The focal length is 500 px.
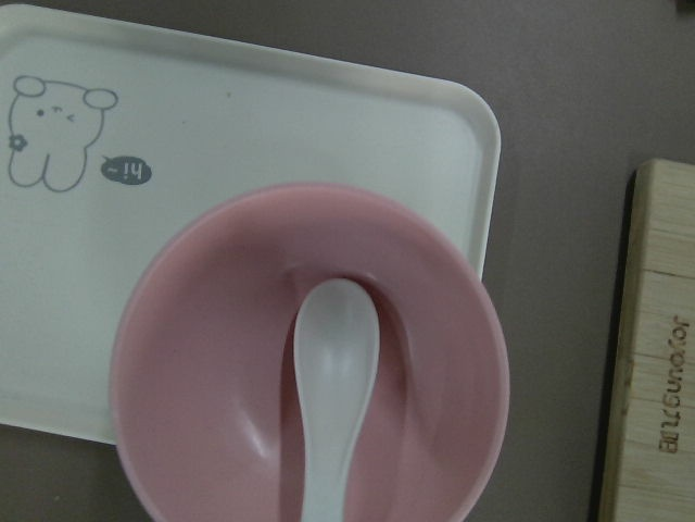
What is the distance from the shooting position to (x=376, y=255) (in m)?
0.202

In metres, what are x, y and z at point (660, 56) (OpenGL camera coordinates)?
(0.187, 0.122, -0.300)

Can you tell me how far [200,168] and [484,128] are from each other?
0.161 meters

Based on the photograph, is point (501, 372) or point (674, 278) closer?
point (501, 372)

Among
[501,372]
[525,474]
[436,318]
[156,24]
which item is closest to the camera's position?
[501,372]

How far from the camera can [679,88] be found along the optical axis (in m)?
0.298

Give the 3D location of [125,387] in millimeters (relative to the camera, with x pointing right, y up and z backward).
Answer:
(-78, -45, -175)

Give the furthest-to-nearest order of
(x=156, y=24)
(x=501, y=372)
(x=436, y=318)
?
(x=156, y=24), (x=436, y=318), (x=501, y=372)

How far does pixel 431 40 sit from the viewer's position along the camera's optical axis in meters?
0.297

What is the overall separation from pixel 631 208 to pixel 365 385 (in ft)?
0.615

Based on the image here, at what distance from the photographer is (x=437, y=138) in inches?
11.33

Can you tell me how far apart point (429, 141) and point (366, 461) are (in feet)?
0.571

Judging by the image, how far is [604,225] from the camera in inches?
11.25

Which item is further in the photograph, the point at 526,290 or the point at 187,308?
the point at 526,290

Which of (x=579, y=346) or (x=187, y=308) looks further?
(x=579, y=346)

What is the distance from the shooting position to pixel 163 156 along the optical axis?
28.2 centimetres

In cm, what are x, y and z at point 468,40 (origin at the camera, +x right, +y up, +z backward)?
(7.1, 13.0, -29.8)

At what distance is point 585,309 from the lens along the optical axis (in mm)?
279

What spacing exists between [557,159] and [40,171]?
0.959 feet

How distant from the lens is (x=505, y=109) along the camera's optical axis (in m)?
0.293

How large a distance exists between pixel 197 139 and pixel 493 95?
0.568ft

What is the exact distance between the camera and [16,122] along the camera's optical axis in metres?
0.282

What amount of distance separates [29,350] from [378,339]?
0.188 meters
